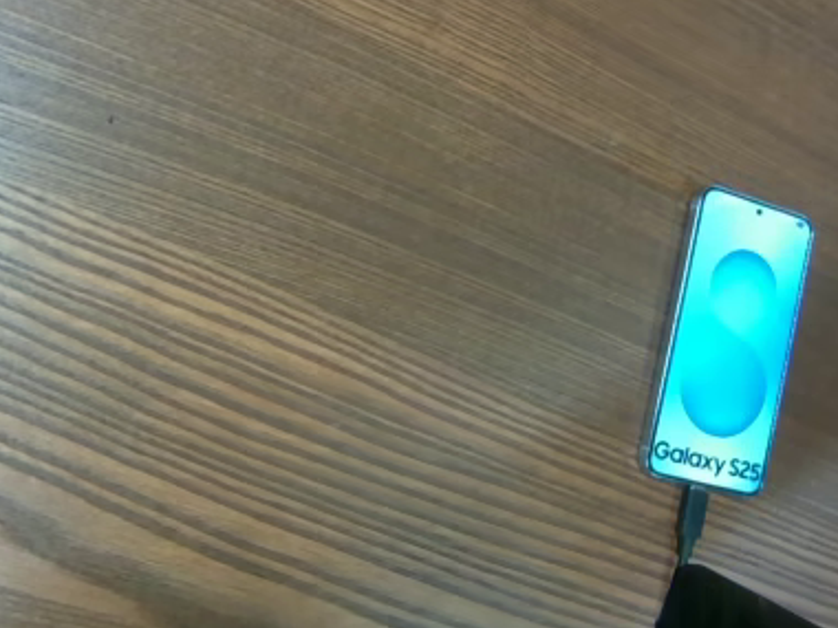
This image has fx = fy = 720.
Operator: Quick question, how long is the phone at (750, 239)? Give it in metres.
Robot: 0.144 m
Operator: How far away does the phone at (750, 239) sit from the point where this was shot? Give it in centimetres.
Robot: 35.4 cm
